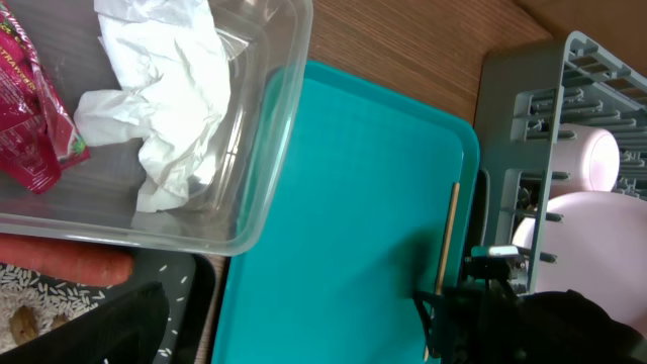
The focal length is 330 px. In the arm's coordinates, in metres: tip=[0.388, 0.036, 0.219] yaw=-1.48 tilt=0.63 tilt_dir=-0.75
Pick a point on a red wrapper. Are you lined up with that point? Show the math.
Red wrapper: at (43, 148)
Going straight down, the gripper lands at: (203, 207)
Offset right in the picture ≈ -0.104 m
Offset up in the picture ≈ 0.049 m
Picture right, in the arm's axes = (cos(yaw), sin(yaw)) = (cos(-1.48), sin(-1.48)) = (0.091, -0.996)
Picture up, in the arm's axes = (-sin(yaw), cos(yaw)) = (0.996, 0.091)
Move = offset right * picture right + offset up * picture up = -0.104 * (0.091, -0.996) + 0.049 * (0.996, 0.091) = (0.039, 0.108) m
Target = tip + move = (0.388, 0.036) + (0.039, 0.108) = (0.427, 0.144) m
Length of the move = sqrt(0.039^2 + 0.108^2) = 0.115 m
Lined up (within 0.02 m)? 0.115 >= 0.02, so no
